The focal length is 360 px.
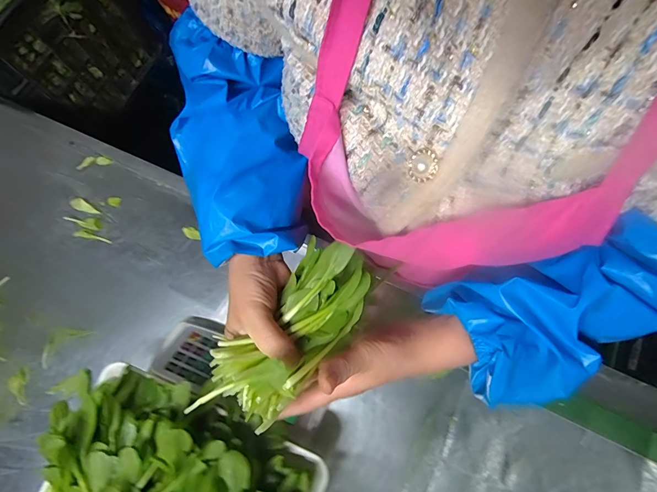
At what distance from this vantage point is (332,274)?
0.307 m

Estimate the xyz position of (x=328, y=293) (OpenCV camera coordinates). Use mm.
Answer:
(0, 43, 318)

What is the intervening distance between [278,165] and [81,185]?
412 millimetres

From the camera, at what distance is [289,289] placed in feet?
1.096

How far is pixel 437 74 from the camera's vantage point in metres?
0.176

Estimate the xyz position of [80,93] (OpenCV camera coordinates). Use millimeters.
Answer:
(-494, -305, 708)

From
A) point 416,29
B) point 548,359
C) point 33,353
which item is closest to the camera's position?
point 416,29

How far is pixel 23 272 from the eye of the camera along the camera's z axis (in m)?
0.537

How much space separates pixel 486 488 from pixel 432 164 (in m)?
0.440

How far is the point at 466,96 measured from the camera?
0.583ft

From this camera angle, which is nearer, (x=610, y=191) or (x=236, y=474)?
(x=610, y=191)

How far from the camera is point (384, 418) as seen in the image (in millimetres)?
477

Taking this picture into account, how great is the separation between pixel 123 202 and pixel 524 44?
1.860 ft

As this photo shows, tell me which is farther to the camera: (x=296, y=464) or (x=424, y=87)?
(x=296, y=464)

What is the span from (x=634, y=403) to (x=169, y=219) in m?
0.683

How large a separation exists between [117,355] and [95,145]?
333mm

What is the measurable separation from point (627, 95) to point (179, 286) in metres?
0.530

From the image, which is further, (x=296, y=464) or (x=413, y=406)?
(x=413, y=406)

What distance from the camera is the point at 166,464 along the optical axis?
333 mm

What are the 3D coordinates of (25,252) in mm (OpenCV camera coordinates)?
(-465, 10, 546)

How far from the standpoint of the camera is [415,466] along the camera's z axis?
44.3cm

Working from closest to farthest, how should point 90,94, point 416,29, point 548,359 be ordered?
point 416,29, point 548,359, point 90,94

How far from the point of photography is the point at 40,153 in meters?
0.570
